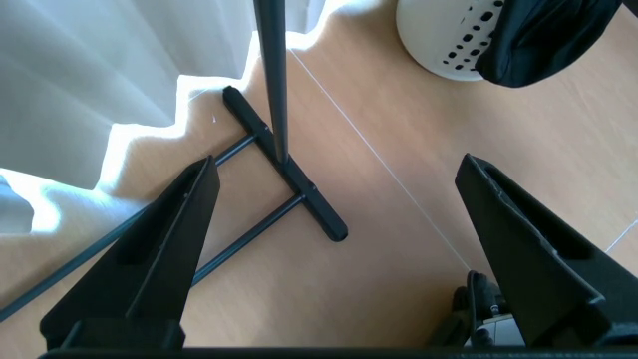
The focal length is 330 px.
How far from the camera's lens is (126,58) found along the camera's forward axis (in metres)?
0.500

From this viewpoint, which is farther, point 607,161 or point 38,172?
point 607,161

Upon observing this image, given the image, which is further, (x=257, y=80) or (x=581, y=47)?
(x=257, y=80)

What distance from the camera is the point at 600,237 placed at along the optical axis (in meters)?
0.729

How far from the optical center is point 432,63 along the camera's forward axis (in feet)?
2.424

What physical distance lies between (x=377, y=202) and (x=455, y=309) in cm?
26.3

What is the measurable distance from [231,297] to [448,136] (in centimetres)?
59.3

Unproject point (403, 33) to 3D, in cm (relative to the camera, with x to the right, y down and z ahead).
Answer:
(20.6, -34.2, 76.2)

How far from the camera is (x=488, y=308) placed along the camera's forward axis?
0.453m

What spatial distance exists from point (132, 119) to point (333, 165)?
0.419m

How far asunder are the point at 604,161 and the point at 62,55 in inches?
42.87

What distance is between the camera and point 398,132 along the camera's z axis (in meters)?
0.749

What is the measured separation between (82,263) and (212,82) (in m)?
0.455

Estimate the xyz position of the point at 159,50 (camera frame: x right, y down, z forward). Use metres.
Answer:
(-0.282, -0.232, 0.584)

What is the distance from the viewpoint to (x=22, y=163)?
0.488m

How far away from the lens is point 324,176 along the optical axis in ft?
2.341

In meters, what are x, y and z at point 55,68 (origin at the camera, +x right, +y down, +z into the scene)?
(-0.363, -0.154, 0.451)

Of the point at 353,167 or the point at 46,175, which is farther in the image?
the point at 353,167

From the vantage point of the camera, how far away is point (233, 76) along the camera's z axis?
0.699 meters

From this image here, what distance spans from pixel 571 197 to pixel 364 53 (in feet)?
1.936

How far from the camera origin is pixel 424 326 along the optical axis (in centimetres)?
66.4
